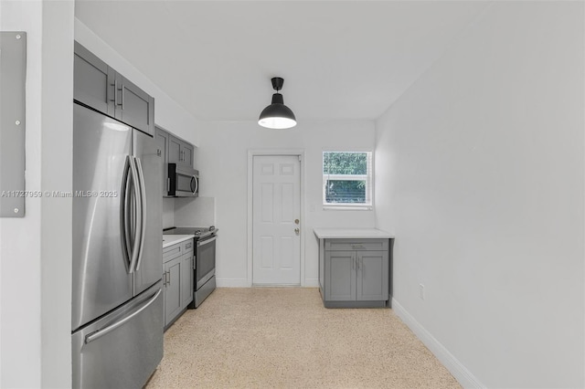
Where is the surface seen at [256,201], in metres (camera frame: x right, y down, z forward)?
(-0.56, 0.11, 4.39)

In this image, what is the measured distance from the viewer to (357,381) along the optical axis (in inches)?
81.8

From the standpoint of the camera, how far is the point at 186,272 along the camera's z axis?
3275mm

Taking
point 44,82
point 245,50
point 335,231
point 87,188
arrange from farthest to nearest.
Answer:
point 335,231
point 245,50
point 87,188
point 44,82

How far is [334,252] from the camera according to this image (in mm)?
3500

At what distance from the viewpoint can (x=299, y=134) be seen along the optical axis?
14.3 ft

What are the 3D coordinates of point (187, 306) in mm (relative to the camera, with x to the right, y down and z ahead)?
(-1292, 1382, 3492)

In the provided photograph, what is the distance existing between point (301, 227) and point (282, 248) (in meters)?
0.44

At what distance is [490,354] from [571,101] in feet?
4.83

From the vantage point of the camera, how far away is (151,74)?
273cm

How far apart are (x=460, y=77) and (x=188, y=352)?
313 cm

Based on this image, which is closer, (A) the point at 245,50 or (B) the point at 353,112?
(A) the point at 245,50

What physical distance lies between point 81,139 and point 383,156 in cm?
343

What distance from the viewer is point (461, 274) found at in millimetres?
2047

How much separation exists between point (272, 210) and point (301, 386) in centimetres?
265

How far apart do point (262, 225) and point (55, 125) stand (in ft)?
11.3

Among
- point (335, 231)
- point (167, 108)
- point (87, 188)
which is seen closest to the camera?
point (87, 188)

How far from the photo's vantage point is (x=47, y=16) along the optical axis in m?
1.02

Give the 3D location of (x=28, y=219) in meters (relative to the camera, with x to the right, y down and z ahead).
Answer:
(-0.92, 0.09, 0.99)

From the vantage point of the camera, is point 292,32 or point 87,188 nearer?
point 87,188

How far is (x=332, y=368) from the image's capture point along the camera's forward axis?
2242 millimetres

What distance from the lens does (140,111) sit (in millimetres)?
2002

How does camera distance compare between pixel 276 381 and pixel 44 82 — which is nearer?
pixel 44 82
